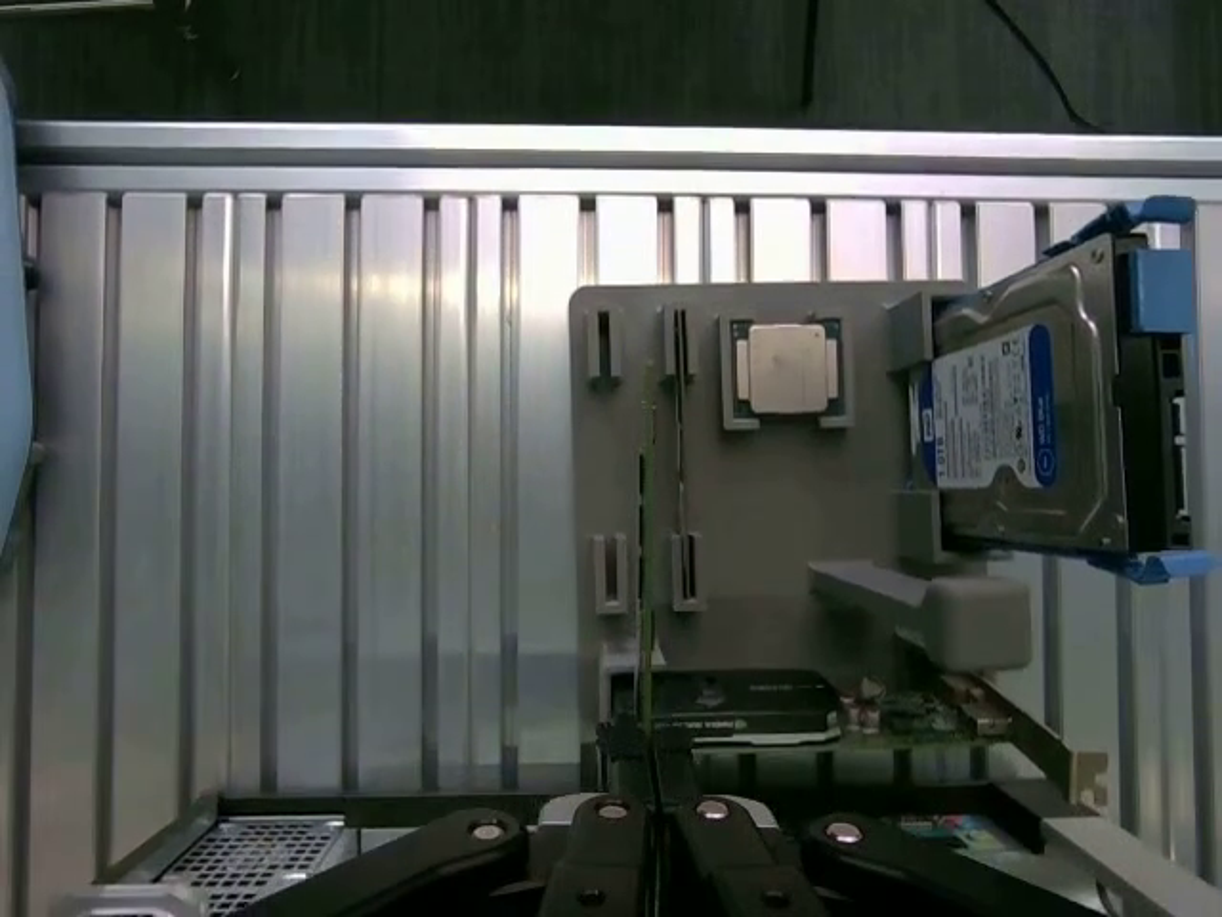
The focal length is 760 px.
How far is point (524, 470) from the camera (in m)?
0.38
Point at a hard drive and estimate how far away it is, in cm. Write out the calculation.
Position in the image: (1041, 402)
Endpoints: (1047, 261), (1051, 549)
Size in the image = sqrt((1051 - 1047)^2 + (549 - 261)^2) = 288 px
True size ≈ 10.2 cm
Distance from the camera = focal length * true size / size in the image = 760 * 10.2 / 288 = 26.9 cm
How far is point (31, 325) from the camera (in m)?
0.37
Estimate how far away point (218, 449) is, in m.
0.37
